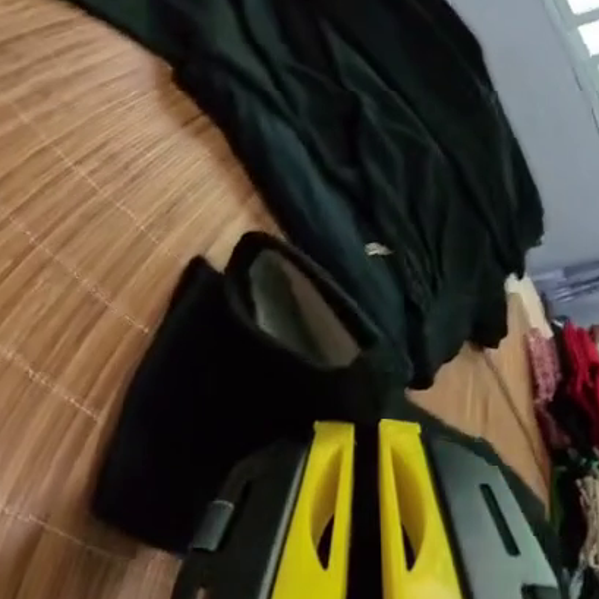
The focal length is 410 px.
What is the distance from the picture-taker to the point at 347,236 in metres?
0.49

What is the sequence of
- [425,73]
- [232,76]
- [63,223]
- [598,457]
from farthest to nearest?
1. [598,457]
2. [425,73]
3. [232,76]
4. [63,223]

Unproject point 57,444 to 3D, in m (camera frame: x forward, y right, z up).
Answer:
(0.216, -0.147, -0.075)

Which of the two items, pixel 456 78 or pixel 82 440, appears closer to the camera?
pixel 82 440

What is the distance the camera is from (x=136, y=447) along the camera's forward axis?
24.5cm

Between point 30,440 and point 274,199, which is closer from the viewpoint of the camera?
point 30,440

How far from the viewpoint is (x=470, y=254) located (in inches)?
27.69

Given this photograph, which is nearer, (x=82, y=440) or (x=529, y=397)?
(x=82, y=440)

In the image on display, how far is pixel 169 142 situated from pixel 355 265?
0.24 meters

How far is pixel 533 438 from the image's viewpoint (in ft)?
3.58

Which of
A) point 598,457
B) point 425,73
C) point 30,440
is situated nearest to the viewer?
point 30,440

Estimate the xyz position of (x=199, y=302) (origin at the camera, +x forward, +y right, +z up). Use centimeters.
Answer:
(32.6, -7.7, 0.0)

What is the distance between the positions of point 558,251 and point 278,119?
8.828 feet

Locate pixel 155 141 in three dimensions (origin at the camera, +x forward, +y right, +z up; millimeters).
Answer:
(373, -132, 151)

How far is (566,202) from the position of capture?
7.513 feet

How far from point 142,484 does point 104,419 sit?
0.157 ft

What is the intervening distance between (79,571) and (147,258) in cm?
22.4

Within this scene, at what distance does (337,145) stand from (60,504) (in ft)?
1.63

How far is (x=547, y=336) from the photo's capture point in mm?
1369

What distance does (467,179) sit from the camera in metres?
0.68

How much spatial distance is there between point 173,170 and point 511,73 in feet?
7.36

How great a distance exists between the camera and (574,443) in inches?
45.05

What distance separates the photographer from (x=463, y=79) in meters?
0.70
